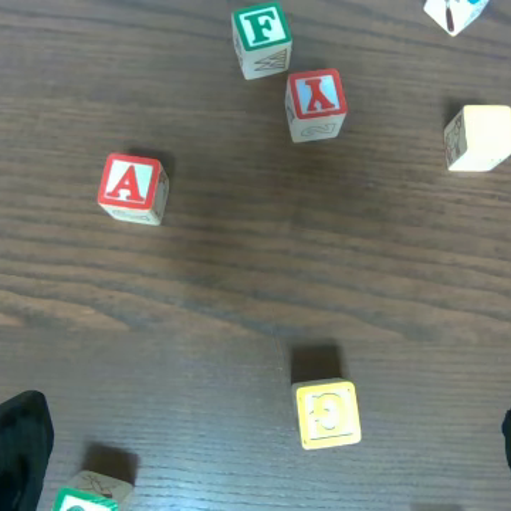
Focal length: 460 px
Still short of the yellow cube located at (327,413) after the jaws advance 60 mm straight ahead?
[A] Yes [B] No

A

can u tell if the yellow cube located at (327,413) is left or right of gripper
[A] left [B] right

B

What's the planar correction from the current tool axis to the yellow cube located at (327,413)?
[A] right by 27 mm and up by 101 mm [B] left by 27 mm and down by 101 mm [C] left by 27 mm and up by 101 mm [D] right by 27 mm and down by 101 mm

D

